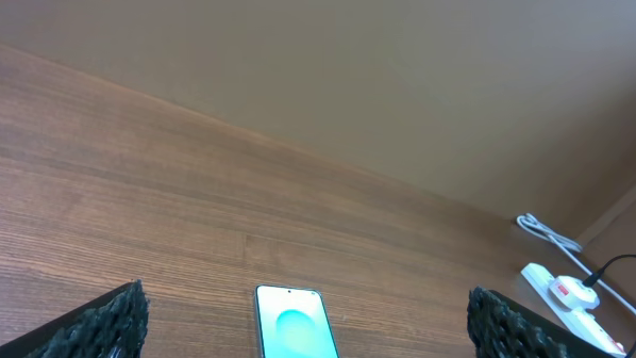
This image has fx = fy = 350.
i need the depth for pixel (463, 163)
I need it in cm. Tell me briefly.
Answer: I'd say 74.3 cm.
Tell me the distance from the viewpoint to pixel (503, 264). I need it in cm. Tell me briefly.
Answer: It's roughly 63.0 cm from the lens.
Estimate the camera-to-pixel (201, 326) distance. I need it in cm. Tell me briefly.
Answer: Approximately 27.1 cm.
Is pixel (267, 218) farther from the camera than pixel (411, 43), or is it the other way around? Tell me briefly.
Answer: Pixel (411, 43) is deeper.
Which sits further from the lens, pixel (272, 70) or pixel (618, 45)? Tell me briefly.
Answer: Farther: pixel (618, 45)
